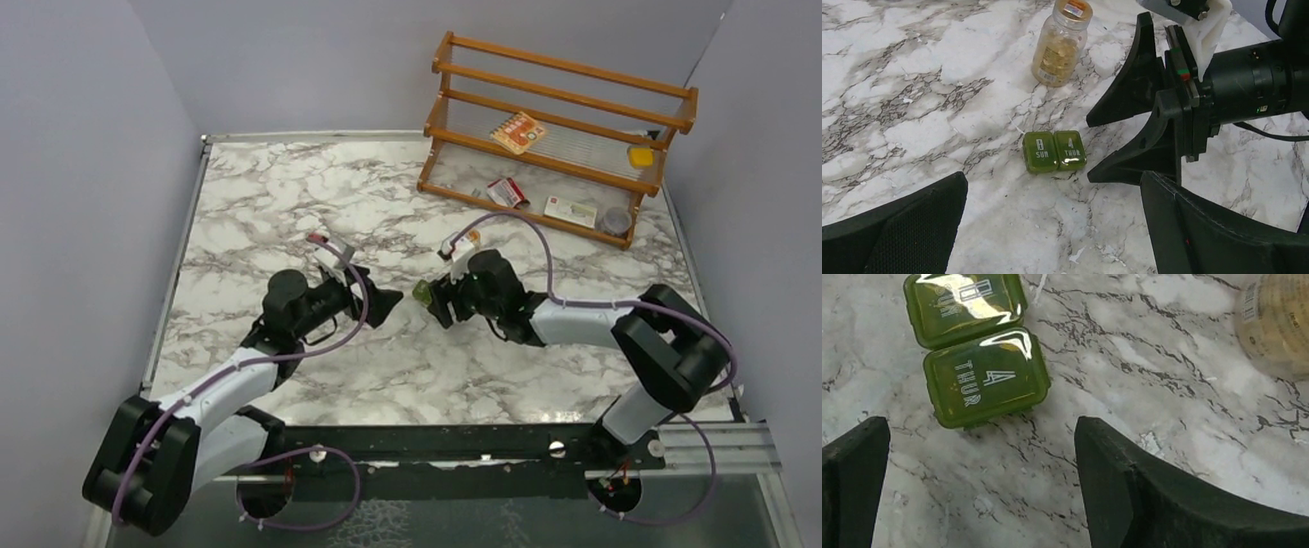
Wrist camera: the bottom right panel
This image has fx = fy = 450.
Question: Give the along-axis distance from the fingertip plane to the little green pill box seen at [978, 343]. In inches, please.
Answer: 1.0 inches.

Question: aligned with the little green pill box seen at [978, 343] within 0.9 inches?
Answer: Yes.

